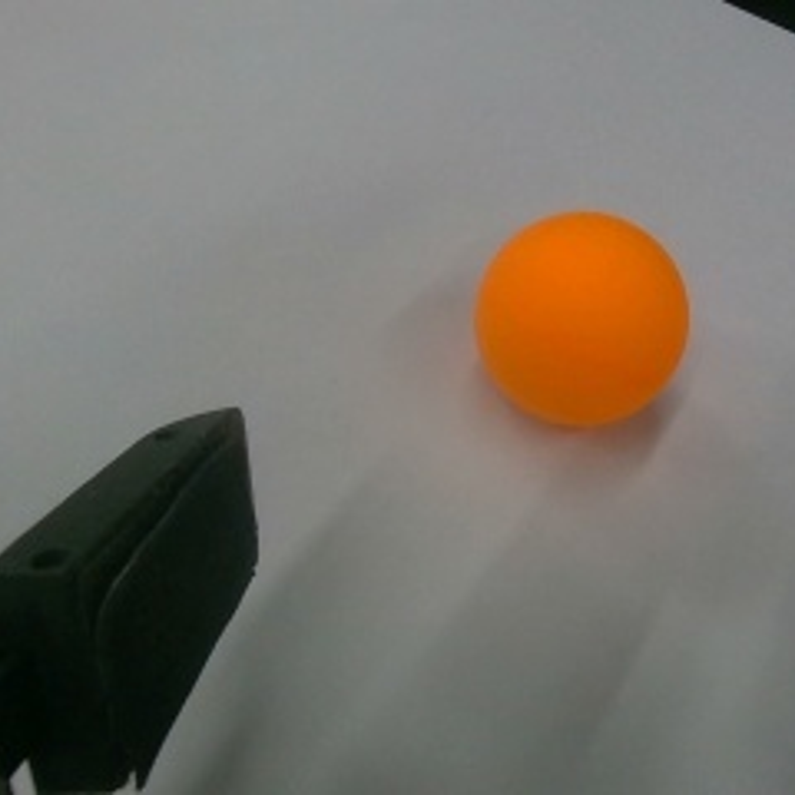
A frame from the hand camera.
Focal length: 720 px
### Planning a pinch grasp: is the orange ball narrower than the 2 centimetres finger gap?
No

### What's the distance from my viewpoint to the orange ball, in cm?
Around 12.0 centimetres

